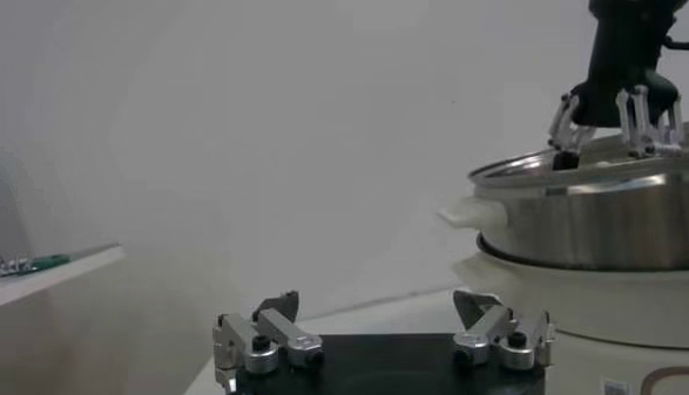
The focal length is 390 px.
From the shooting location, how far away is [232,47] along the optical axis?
649mm

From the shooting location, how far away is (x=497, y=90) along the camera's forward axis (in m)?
0.650

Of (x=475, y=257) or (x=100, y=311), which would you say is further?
(x=100, y=311)

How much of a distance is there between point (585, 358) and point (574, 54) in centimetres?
55.2

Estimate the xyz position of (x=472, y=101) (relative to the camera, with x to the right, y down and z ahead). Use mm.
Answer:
(218, -163, 652)

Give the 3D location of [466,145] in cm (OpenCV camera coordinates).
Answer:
(21.1, -8.9, 66.0)

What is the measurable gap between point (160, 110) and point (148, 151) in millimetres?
73

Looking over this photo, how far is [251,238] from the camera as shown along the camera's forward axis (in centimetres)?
68.3

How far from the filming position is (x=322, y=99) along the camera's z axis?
65.6cm

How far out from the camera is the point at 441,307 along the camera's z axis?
2.006 feet

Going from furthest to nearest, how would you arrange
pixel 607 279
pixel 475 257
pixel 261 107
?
pixel 261 107, pixel 475 257, pixel 607 279

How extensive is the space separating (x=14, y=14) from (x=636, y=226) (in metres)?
0.885

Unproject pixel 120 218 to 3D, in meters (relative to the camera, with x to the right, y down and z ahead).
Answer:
(-0.392, 0.037, 0.683)

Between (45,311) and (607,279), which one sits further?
(45,311)

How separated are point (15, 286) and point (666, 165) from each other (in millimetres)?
593

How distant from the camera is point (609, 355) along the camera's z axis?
0.876 feet

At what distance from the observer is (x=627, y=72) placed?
1.029 feet

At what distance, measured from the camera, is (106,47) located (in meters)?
0.651

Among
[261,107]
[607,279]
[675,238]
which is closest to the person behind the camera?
[675,238]

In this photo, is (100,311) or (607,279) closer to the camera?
(607,279)

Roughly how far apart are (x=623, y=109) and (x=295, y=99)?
479mm

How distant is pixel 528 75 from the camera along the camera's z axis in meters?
0.646

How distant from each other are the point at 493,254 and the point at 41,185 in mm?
744
